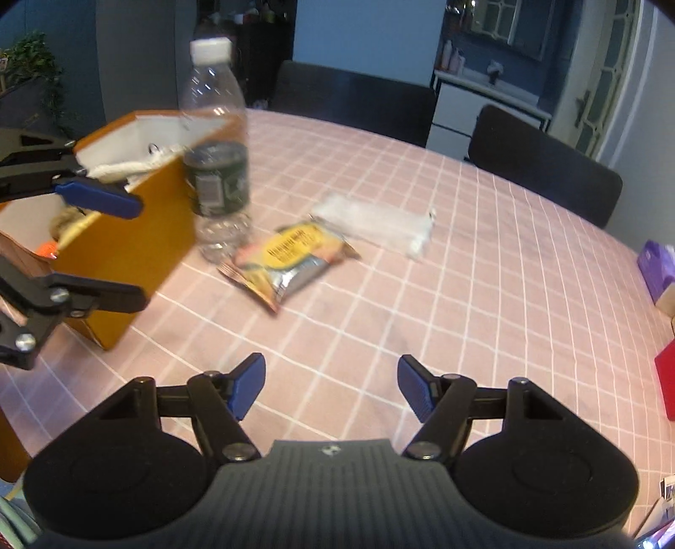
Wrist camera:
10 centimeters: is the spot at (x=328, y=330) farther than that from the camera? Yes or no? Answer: yes
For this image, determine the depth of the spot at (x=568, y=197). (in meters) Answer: ~0.584 meters
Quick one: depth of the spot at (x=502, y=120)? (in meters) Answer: ~0.612 meters
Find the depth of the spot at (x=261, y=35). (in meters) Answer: ~2.381 meters
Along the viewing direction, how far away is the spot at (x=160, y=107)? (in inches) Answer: ~84.2 inches
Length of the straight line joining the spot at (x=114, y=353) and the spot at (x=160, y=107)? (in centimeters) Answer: ~280.5 centimeters
